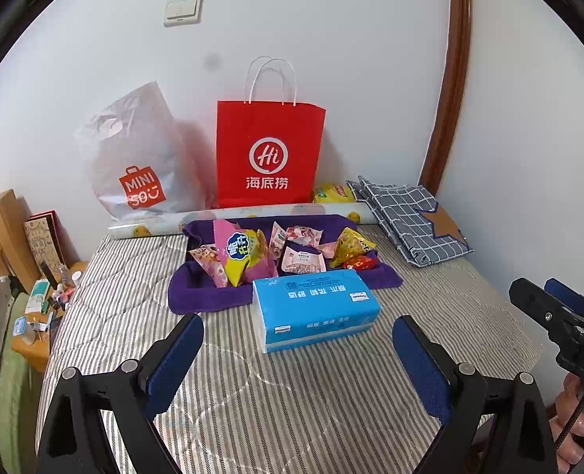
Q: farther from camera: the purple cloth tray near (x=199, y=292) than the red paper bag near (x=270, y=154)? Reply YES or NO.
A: NO
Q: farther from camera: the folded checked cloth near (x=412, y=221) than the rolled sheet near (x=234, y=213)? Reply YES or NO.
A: YES
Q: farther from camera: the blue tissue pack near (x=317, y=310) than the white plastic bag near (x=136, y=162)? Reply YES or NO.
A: NO
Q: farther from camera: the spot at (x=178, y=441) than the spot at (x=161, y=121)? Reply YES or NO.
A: NO
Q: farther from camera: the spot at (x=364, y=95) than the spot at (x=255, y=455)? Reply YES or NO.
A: YES
